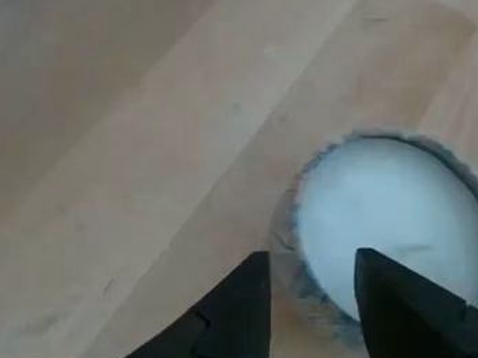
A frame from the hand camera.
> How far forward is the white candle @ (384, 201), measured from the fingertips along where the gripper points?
The along-axis distance from the fingertips to the white candle @ (384, 201) works out to 1.6 cm.
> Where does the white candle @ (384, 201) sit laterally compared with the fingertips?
The side offset from the fingertips to the white candle @ (384, 201) works out to 2.1 cm right.
